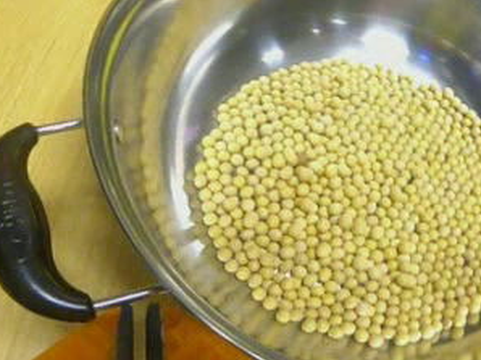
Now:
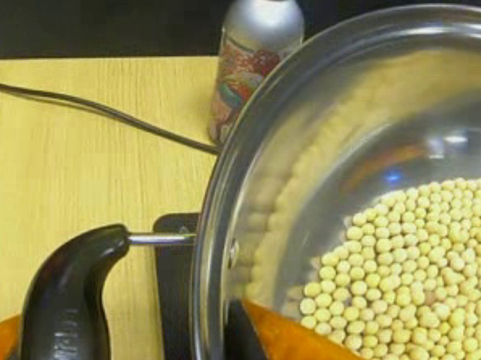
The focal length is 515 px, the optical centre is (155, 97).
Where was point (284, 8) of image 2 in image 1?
out of view
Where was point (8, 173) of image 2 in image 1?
out of view
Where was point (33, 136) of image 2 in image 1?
out of view
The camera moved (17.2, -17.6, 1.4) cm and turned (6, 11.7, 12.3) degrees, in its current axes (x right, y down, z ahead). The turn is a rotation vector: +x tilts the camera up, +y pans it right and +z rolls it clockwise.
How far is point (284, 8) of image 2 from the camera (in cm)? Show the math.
In image 1: out of view, so can't triangulate
Estimated depth ≈ 34.5 cm
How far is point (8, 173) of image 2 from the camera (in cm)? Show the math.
In image 1: out of view, so can't triangulate
Estimated depth ≈ 41.6 cm
